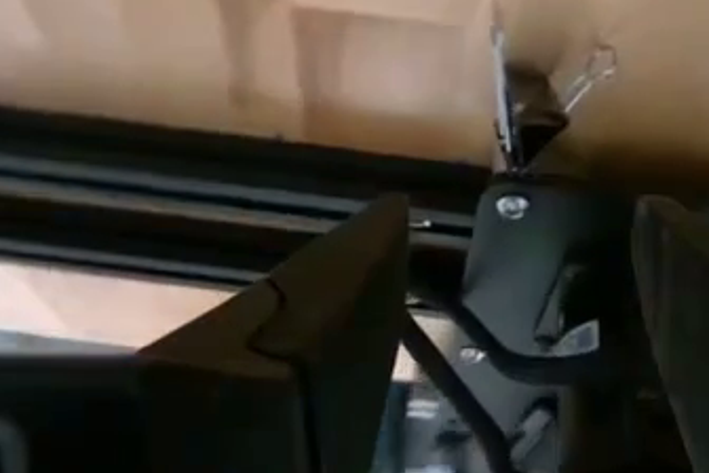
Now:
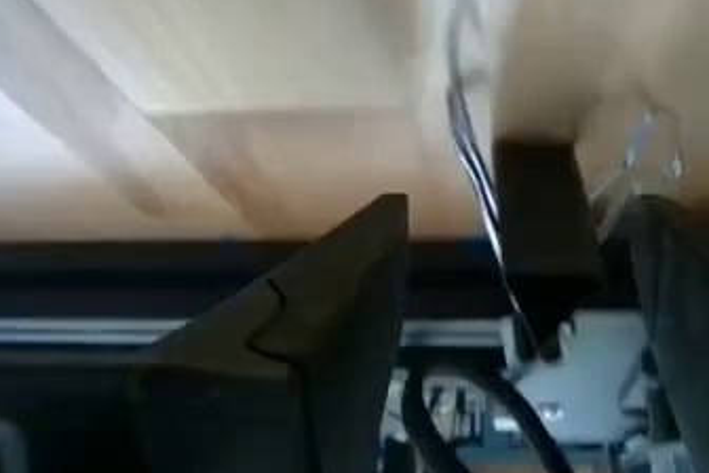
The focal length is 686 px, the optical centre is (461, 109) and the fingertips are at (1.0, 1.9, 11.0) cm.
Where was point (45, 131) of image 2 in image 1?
[215, 12]
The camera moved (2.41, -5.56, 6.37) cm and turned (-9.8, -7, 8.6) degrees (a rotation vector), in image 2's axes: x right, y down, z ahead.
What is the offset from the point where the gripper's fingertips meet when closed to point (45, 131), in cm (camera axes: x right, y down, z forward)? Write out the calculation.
Same point in image 1: (215, 12)
Lens distortion: small
With the camera's turn undone = (215, 12) rotated by (9.8, 7, -8.6) degrees = (279, -73)
Parallax in x = 279 - 45 = 234 px
Pixels from centre = 279 - 461 = -182 px
Depth = (focal length * move right - pixels from centre * move ahead) / parallax = (686 * 2.41 - (-182) * 6.37) / 234 = (1653.26 - (-1159.34)) / 234 = 2812.6 / 234 = 12.0 cm
Right of the camera = (x - centre x) * depth / focal length = (45 - 461) * 12.0 / 686 = -7.3 cm
Down from the camera = (y - centre y) * depth / focal length = (131 - 109) * 12.0 / 686 = 0.4 cm
From the fingertips = (right, down, depth) - fingertips = (-7.3, 0.4, 12.0) - (1.0, 1.9, 11.0) = (-8.3, -1.5, 1.0) cm
Between the fingers? no
